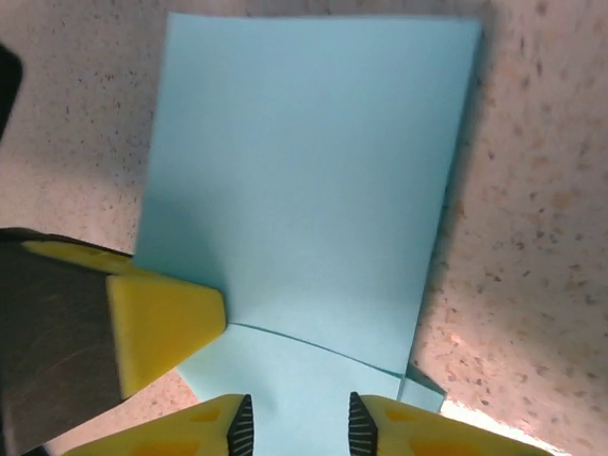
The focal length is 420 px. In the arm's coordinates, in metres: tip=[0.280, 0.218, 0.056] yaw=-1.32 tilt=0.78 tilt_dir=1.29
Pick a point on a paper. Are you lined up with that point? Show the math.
Paper: pixel (305, 180)
Where the gripper would land if it went straight down: (394, 363)
Offset right in the image ~ -0.029 m
Offset up in the image ~ 0.056 m
Image right, in the arm's axes = (cos(yaw), sin(yaw)) = (cos(-1.32), sin(-1.32)) = (0.248, -0.969)
Image up, in the arm's axes = (-sin(yaw), cos(yaw)) = (0.969, 0.248)
Move = offset right * image right + offset up * image up = -0.029 * (0.248, -0.969) + 0.056 * (0.969, 0.248) = (0.047, 0.042) m
New position = tip + move = (0.280, 0.218) + (0.047, 0.042) = (0.327, 0.260) m
Length of the move = sqrt(0.047**2 + 0.042**2) = 0.063 m
Lined up (within 0.02 m)? 0.063 >= 0.02, so no
